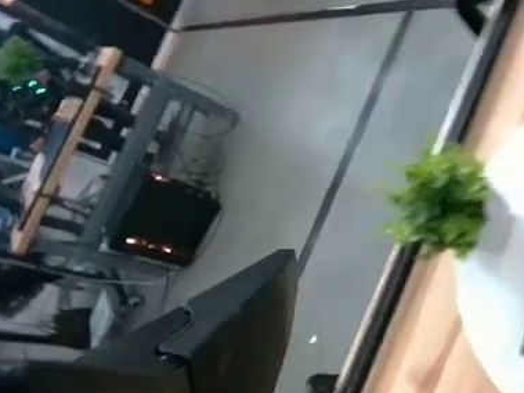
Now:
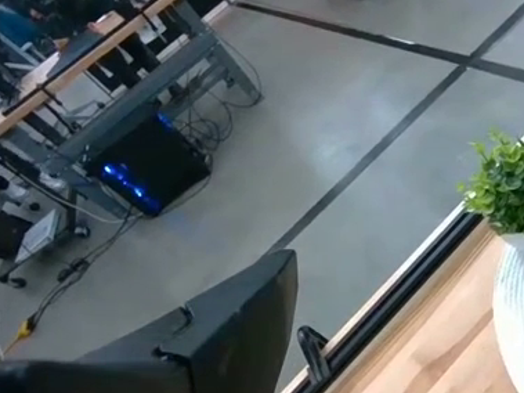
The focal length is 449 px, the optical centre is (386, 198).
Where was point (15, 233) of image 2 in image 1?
[81, 323]
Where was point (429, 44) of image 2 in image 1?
[370, 2]
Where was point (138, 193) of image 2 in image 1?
[167, 249]
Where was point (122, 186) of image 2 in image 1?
[149, 249]
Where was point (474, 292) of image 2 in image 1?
[443, 300]
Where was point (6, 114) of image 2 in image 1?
[21, 229]
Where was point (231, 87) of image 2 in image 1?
[208, 117]
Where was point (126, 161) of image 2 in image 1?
[143, 225]
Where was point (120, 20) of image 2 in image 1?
[79, 100]
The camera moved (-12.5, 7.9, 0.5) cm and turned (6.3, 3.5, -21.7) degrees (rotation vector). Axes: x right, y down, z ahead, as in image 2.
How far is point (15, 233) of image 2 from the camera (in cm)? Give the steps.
Match in image 1: (81, 323)
Lens distortion: too large to triangulate
Depth ≈ 290.7 cm
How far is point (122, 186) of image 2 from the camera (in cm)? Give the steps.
Match in image 1: (149, 249)
Lens distortion: small
Without the rotation = (149, 249) rotated by (-6.3, -3.5, 21.7) degrees = (100, 200)
Disparity in x = 100 - 122 = -22 px
Pixels from centre = 100 - 386 = -286 px
Depth = (focal length × move right - pixels from centre × move ahead) / disparity = (449 × (-12.5) - (-286) × 0.5) / (-22) = (-5612.5 - (-143)) / (-22) = -5469.5 / (-22) = 248.6 cm
